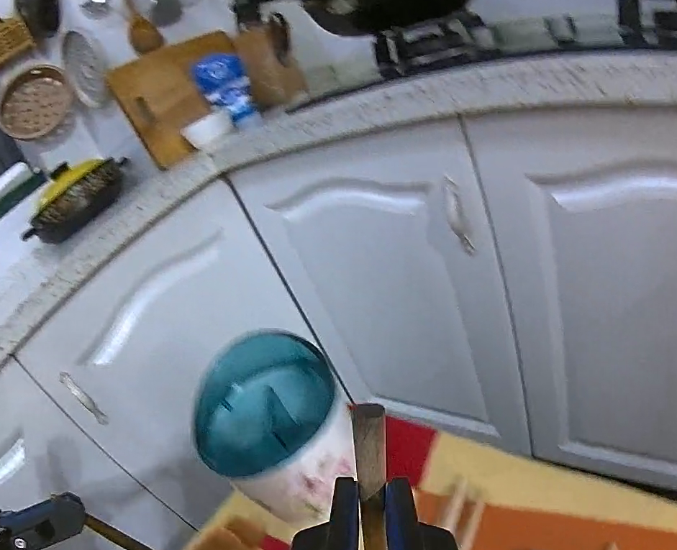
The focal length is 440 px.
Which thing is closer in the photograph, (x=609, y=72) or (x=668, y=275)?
(x=609, y=72)

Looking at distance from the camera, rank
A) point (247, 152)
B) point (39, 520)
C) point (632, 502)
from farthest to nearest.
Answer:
point (247, 152) > point (632, 502) > point (39, 520)

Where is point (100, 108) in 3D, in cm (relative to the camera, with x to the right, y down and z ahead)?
(-59.7, -46.0, 96.6)

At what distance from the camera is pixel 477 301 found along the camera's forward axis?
2.054ft

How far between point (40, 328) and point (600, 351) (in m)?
0.791

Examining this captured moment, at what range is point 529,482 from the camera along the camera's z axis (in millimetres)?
295

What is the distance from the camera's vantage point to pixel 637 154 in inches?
14.47

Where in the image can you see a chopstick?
(135,543)

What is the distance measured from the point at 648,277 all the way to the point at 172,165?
0.900 meters

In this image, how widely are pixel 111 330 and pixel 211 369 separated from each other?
1.193 feet

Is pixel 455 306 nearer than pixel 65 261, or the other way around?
pixel 65 261

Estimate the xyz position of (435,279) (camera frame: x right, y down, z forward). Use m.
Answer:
(0.143, 0.004, 0.649)

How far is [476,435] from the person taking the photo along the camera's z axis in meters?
0.826

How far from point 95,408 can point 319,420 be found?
0.456m

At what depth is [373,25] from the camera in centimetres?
66.1

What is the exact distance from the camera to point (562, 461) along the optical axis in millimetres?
712

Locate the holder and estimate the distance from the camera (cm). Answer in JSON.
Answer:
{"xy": [273, 421], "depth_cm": 35.5}

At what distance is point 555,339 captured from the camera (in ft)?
1.884

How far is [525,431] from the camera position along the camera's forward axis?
2.404ft
